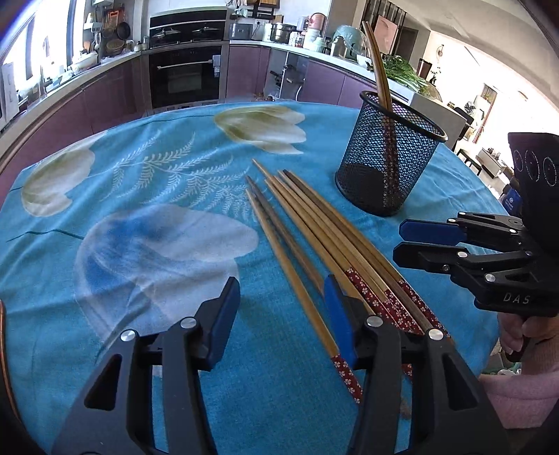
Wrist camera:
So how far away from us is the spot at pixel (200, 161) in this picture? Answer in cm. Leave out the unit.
19.7
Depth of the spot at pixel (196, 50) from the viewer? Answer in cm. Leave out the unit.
144.7
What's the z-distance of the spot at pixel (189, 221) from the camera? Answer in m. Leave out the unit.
0.152
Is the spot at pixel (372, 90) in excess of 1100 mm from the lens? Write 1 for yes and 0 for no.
0
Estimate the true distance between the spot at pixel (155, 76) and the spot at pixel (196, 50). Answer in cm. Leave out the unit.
47.7
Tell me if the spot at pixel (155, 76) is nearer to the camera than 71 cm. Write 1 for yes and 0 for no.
0
